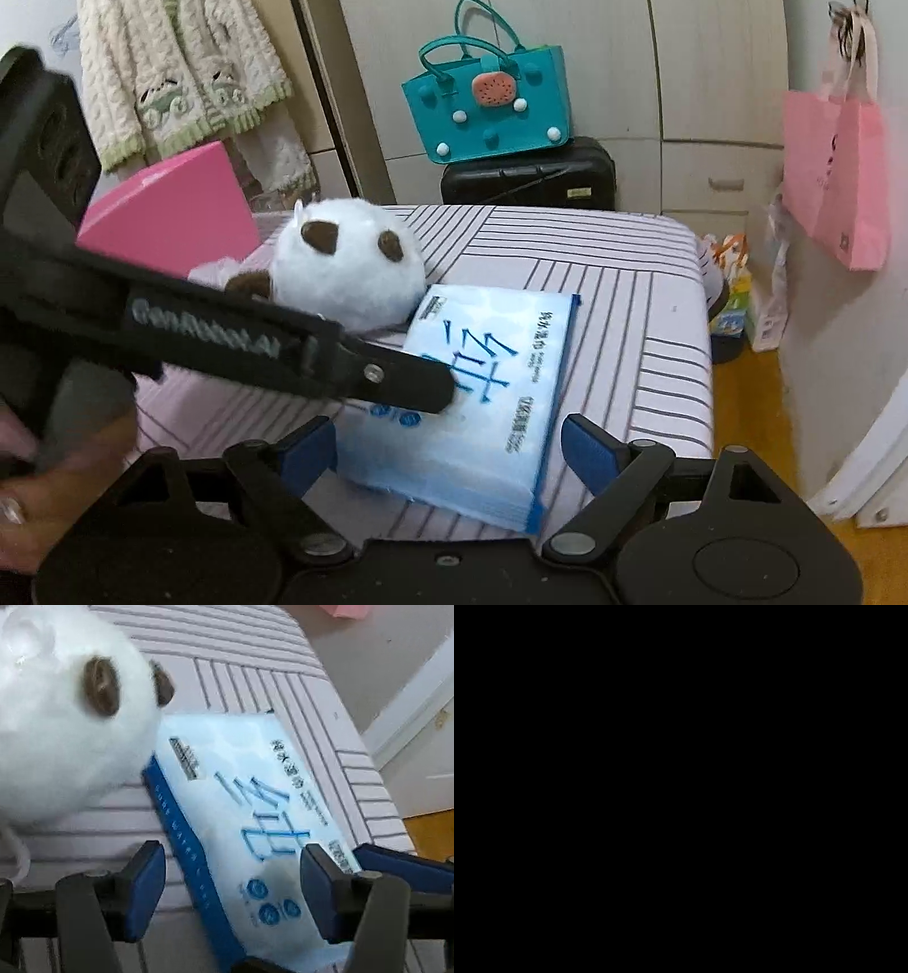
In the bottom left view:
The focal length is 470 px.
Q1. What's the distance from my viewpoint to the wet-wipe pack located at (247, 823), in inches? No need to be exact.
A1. About 7 inches.

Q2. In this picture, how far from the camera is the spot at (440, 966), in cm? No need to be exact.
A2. About 19 centimetres.

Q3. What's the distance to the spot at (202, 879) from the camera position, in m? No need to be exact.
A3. About 0.16 metres.

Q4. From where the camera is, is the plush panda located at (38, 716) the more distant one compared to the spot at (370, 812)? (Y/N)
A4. N.

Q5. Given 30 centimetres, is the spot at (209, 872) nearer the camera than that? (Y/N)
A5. Y.

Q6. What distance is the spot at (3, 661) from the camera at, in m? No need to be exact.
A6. About 0.10 metres.

